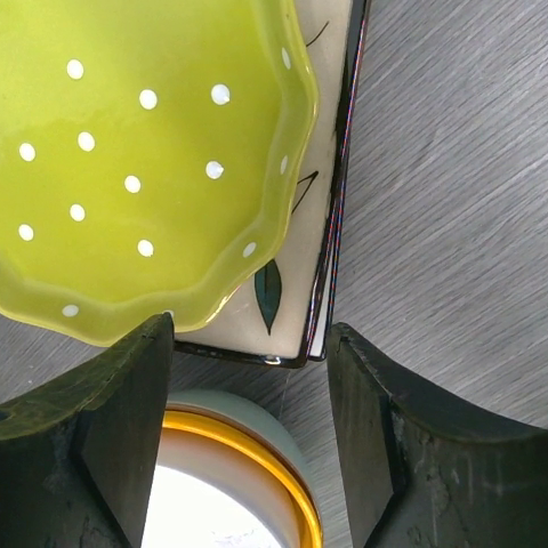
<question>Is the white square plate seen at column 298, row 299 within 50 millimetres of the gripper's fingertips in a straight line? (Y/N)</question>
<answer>N</answer>
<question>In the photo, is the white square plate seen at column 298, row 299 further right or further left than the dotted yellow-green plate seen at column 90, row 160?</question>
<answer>right</answer>
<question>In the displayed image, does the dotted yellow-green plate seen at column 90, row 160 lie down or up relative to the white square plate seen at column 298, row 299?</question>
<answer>up</answer>
